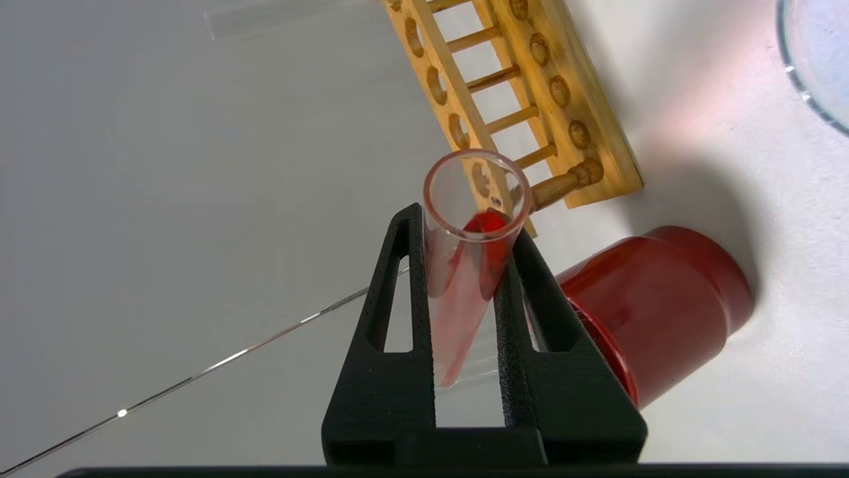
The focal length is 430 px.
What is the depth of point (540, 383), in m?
0.075
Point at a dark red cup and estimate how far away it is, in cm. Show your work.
Pixel: (663, 299)
Endpoints: (625, 238), (704, 363)
Size in pixels = √((704 − 625)² + (363 − 238)²) = 148 px
Real size ≈ 7.3 cm
Depth = focal length × real size ÷ size in pixels = 430 × 7.3 ÷ 148 = 21.2 cm
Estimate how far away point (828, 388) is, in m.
0.207
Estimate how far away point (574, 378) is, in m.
0.075
